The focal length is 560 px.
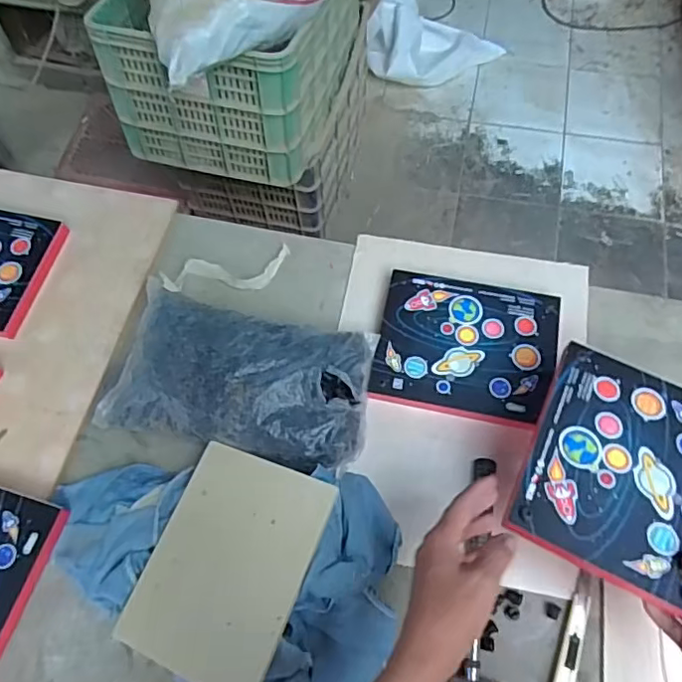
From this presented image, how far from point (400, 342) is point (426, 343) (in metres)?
0.03

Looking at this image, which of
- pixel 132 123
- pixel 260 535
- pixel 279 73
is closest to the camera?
pixel 260 535

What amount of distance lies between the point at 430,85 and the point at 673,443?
1.60 m

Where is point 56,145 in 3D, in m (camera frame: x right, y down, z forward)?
(-0.892, -0.612, 1.759)

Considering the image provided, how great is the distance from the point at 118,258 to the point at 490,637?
0.62 metres

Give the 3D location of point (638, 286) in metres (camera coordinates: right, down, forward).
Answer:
(0.826, -0.150, 1.559)

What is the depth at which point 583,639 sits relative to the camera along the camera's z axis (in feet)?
1.79

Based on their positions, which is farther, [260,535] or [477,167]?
[477,167]

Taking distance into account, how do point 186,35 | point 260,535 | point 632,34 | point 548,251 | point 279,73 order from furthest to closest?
1. point 632,34
2. point 548,251
3. point 279,73
4. point 186,35
5. point 260,535

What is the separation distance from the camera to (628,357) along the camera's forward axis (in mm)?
672

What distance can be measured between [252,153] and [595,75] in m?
1.31

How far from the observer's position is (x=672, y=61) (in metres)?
1.83

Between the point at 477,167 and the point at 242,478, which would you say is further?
the point at 477,167

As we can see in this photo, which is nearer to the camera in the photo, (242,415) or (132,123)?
(242,415)

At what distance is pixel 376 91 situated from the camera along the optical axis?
1.82 metres

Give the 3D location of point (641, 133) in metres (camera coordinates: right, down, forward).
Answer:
(0.932, -0.642, 1.741)

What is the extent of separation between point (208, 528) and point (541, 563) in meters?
0.34

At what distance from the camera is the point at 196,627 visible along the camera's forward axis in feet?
1.71

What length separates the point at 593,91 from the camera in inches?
71.74

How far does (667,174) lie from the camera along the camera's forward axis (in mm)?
1678

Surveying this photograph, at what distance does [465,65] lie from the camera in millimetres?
1826

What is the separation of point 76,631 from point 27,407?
0.26m

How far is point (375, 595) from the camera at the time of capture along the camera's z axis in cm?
54.2
